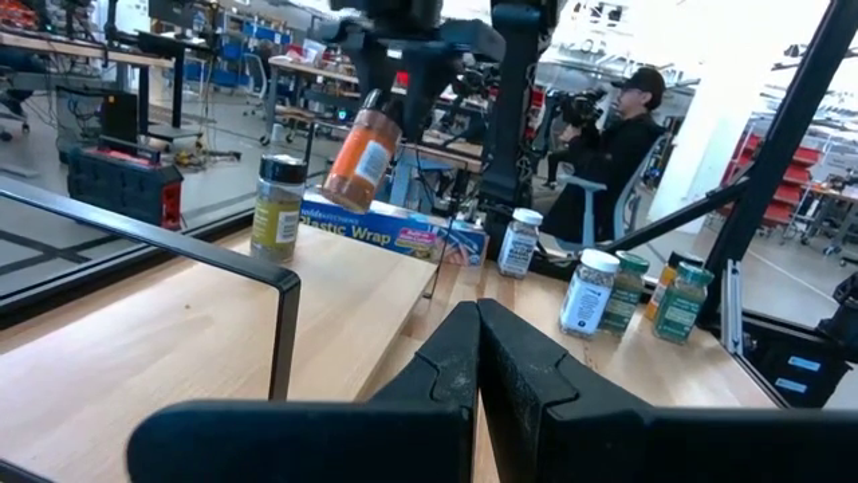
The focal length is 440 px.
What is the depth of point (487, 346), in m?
0.085
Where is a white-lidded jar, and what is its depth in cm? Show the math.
Pixel: (523, 228)
Edge pixels: (510, 275), (530, 210)
Apparent size = √((530 − 510)² + (275 − 210)²) = 68 px
True size ≈ 10.9 cm
Depth = focal length × true size ÷ apparent size = 440 × 10.9 ÷ 68 = 70.5 cm
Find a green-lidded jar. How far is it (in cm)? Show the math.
Pixel: (687, 294)
Edge pixels: (666, 340), (697, 267)
Apparent size = √((697 − 666)² + (340 − 267)²) = 79 px
True size ≈ 11.1 cm
Depth = focal length × true size ÷ apparent size = 440 × 11.1 ÷ 79 = 61.8 cm
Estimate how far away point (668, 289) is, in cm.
61.0
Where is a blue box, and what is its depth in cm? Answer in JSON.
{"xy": [392, 227], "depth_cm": 67.4}
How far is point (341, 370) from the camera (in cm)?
31.8
